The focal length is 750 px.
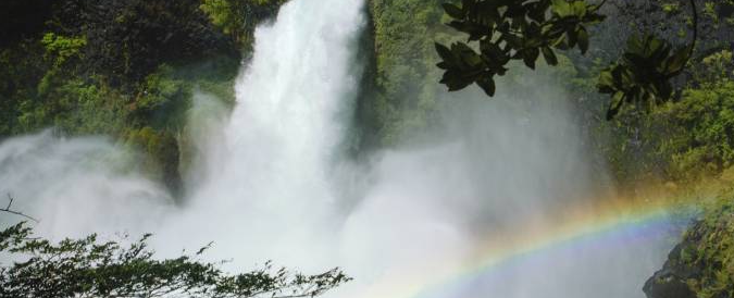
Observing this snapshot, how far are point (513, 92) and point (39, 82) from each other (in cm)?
1299

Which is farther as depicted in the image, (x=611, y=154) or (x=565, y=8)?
(x=611, y=154)

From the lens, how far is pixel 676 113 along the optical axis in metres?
13.8

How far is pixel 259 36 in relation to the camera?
21341mm

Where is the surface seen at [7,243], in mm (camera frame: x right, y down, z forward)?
(-2815, 740, 6017)

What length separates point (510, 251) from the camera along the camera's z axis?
19.0 meters

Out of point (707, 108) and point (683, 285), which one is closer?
point (683, 285)

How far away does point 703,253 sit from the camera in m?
10.1

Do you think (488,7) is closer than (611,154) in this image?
Yes

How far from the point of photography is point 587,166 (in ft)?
55.9

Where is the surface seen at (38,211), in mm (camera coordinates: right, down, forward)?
(-8480, 1625, 19838)

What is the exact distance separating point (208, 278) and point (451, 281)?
12841 millimetres

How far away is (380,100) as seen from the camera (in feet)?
66.3

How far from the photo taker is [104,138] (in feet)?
70.0

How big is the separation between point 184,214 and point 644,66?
19951 mm

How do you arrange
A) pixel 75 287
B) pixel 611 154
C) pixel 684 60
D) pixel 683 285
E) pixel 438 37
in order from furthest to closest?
pixel 438 37
pixel 611 154
pixel 683 285
pixel 75 287
pixel 684 60

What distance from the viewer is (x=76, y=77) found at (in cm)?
2153

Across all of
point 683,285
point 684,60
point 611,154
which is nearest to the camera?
point 684,60

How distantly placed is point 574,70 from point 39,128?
14.3m

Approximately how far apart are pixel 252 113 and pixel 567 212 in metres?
8.86

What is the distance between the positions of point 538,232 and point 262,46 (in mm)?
9163

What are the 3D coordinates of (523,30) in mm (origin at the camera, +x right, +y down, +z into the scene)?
(401, -302, 1902)

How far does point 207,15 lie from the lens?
21.4m
